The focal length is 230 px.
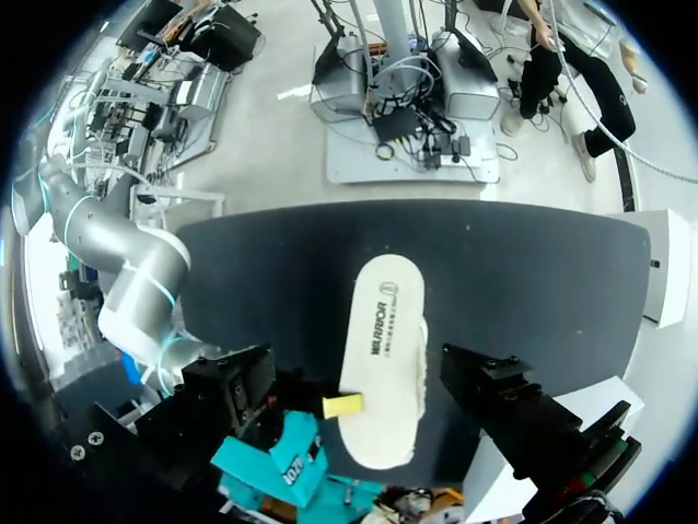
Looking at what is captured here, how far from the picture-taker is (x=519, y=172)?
838 mm

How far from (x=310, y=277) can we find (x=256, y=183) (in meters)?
1.131

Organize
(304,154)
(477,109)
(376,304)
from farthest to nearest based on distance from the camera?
(304,154) → (477,109) → (376,304)

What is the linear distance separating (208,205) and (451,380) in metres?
1.670

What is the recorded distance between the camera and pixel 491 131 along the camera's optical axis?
2.565ft

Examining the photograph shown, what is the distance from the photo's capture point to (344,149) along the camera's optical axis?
39.62 inches

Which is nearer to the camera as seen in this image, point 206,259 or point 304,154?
point 206,259

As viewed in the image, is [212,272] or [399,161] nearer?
[212,272]

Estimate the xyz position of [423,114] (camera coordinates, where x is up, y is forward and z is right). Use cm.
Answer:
(66.7, 84.5, 32.8)

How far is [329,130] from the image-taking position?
1015mm

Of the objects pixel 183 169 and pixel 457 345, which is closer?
pixel 457 345

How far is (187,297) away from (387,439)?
22.69 inches

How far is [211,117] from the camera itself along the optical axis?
1.256 meters

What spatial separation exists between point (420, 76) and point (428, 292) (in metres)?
0.943

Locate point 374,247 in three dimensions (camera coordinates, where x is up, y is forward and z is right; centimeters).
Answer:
(2.1, 34.4, 3.8)

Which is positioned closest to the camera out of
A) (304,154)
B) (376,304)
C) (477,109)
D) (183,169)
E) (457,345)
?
(376,304)

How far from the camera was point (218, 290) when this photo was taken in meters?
0.458

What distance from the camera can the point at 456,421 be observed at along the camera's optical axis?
1.070 ft

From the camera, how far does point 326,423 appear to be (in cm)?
41.1

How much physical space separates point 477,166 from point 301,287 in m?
0.893

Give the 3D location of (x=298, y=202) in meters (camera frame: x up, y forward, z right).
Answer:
(0.316, 1.190, -0.272)

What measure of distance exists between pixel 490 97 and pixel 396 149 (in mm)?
487

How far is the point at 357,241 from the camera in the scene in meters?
0.352
